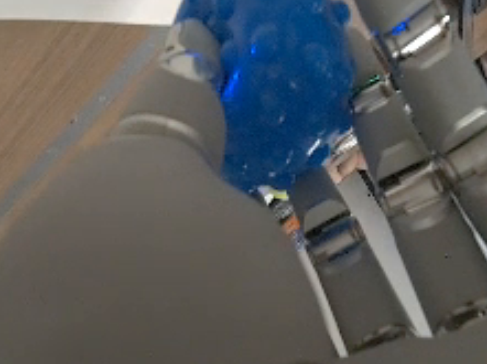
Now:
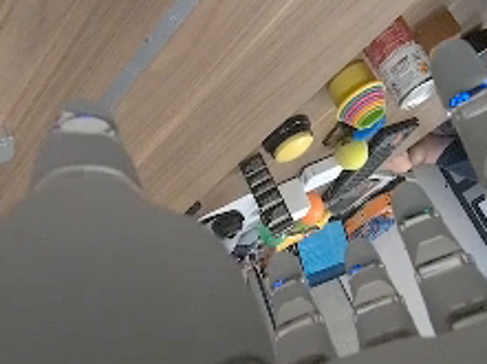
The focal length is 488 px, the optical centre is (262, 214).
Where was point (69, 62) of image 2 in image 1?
out of view
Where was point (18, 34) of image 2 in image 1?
out of view
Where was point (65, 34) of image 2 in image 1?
out of view
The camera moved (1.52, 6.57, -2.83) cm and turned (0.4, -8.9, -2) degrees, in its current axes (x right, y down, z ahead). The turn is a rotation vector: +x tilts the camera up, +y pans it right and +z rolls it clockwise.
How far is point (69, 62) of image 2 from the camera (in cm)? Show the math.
Match in image 1: out of view, so can't triangulate
Depth by eye ≈ 36.8 cm
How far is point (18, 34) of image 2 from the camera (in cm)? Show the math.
Match in image 1: out of view, so can't triangulate
Depth by eye ≈ 32.3 cm
